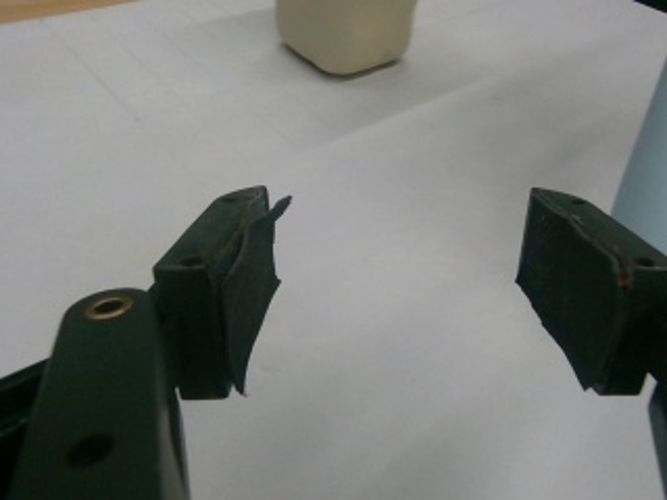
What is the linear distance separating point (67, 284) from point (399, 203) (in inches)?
6.23

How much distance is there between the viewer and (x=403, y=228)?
0.23 metres

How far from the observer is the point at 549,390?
17.6 centimetres

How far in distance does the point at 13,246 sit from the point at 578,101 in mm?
362

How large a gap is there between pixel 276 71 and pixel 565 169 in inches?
8.16

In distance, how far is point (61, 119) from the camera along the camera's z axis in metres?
0.28

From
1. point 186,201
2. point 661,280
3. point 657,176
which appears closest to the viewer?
point 661,280

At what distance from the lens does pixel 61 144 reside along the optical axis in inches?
10.23

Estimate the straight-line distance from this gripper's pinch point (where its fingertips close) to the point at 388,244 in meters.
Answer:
0.12

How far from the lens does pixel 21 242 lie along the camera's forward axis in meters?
0.21

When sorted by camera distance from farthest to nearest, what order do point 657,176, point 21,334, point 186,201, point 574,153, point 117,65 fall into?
point 117,65
point 574,153
point 186,201
point 21,334
point 657,176

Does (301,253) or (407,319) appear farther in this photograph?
(301,253)

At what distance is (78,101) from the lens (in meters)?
0.29

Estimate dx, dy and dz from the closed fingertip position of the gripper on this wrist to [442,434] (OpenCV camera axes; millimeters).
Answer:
(26, 73, 57)

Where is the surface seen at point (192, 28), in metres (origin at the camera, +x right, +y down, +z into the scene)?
(-0.107, -0.171, 0.358)

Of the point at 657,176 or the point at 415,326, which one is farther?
the point at 415,326

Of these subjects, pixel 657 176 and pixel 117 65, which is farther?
pixel 117 65

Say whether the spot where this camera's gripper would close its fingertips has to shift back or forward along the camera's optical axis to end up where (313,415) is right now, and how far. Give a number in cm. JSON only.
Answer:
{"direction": "forward", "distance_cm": 6.1}

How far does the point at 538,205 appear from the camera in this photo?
0.10 meters

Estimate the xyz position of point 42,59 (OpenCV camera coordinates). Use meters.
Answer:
(-0.190, -0.126, 0.315)

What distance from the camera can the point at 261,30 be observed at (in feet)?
1.19

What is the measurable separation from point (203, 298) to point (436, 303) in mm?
142

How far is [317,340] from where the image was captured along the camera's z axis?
0.616ft

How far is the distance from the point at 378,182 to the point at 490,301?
9.2 centimetres

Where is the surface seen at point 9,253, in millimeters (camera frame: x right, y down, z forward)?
(-141, 1, 210)

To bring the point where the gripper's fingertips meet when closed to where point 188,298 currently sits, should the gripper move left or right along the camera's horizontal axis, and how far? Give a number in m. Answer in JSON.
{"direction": "left", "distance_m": 0.039}

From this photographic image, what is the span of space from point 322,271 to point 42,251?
0.12 metres
